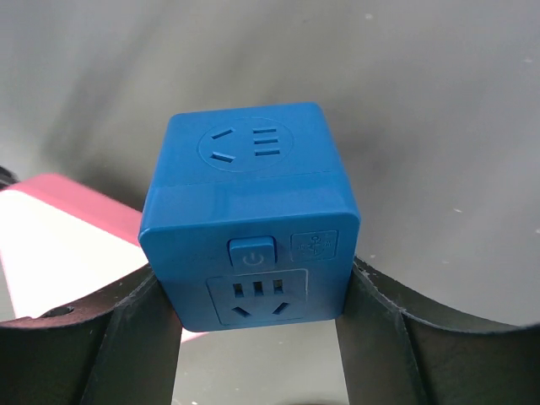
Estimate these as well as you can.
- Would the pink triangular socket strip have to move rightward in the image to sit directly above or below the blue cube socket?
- yes
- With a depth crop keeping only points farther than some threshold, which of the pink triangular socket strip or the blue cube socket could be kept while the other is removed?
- the pink triangular socket strip
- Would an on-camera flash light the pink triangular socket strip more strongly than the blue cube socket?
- no
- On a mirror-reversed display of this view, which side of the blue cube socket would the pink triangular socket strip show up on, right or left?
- right
